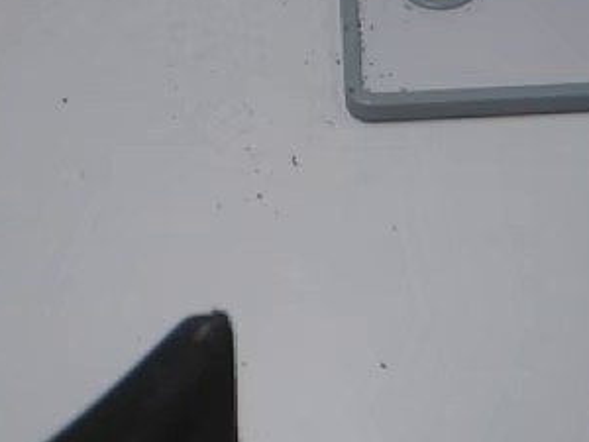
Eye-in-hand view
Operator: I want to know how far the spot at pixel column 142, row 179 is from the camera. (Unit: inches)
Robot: Approximately 16.2 in.
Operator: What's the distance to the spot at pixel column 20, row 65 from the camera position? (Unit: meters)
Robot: Roughly 0.454 m.
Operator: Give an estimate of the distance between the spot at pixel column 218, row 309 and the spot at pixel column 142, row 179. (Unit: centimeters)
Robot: Around 7.2 cm.
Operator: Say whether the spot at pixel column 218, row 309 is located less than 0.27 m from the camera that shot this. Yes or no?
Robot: No
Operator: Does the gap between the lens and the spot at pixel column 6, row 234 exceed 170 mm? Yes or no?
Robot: Yes
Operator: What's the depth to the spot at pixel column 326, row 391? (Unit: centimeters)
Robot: Roughly 35.2 cm from the viewpoint.
